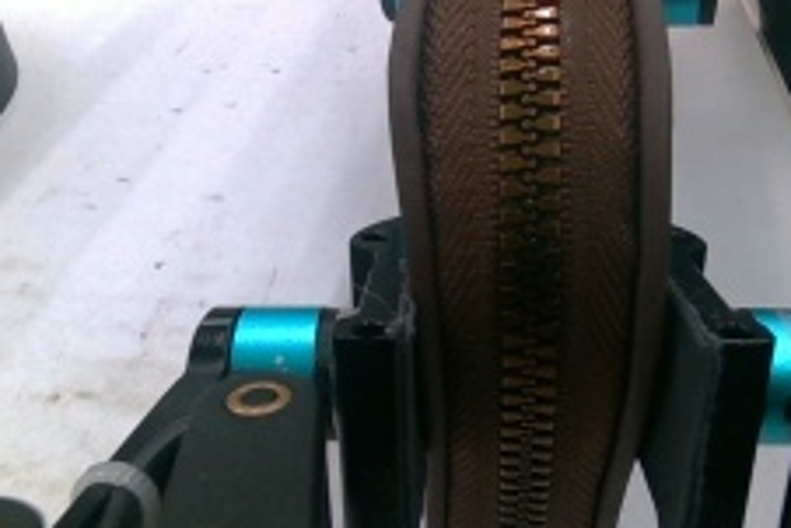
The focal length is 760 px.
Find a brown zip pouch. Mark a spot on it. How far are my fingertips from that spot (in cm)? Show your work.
Where the fingertips would meet: pixel (516, 323), depth ≈ 11.4 cm
Brown zip pouch: pixel (530, 103), depth ≈ 7.5 cm
Forward = object depth - fingertip depth = 7.5 - 11.4 = -3.9 cm
Right of the fingertips ≈ -0.2 cm
Down from the fingertips ≈ -2.4 cm
Straight-line distance = √(forward² + right² + down²) = √((-3.9)² + (-0.2)² + (-2.4)²) = 4.6 cm
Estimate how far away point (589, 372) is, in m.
0.083
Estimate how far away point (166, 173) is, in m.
0.245
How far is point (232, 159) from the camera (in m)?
0.251
